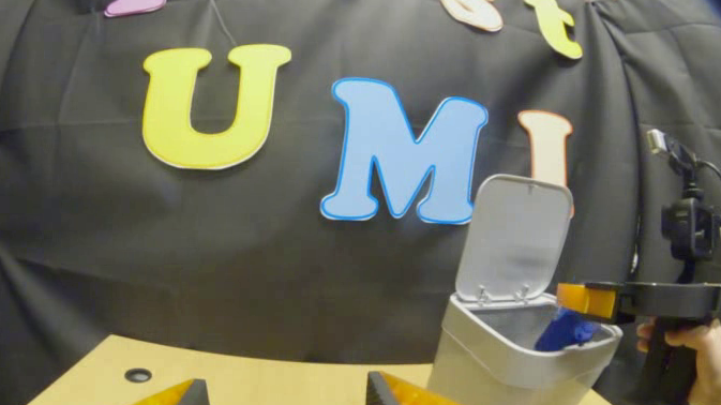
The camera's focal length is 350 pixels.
In camera coordinates, point (234, 65) has a depth of 65.1 centimeters.
In camera coordinates, point (379, 46) has a depth of 70.9 centimeters.
In camera coordinates, point (359, 110) has a depth of 69.9 centimeters.
In camera coordinates, point (325, 236) has a depth of 71.4 centimeters.
In camera coordinates, point (135, 186) has a depth of 62.0 centimeters.
